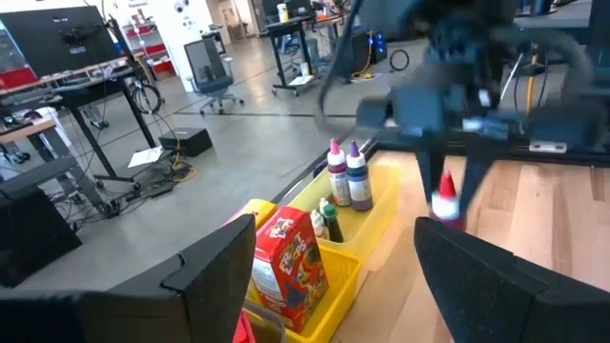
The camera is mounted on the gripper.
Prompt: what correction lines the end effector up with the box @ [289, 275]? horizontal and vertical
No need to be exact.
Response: Left: 3 centimetres, down: 15 centimetres

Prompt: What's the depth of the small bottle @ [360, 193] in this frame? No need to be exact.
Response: 49 centimetres

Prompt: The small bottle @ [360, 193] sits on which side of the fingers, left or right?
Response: Right

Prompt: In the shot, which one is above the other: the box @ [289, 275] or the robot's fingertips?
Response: The robot's fingertips

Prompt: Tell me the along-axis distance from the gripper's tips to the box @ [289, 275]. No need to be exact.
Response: 16 centimetres

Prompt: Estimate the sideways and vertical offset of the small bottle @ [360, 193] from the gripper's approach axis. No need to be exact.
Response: Right: 7 centimetres, down: 14 centimetres

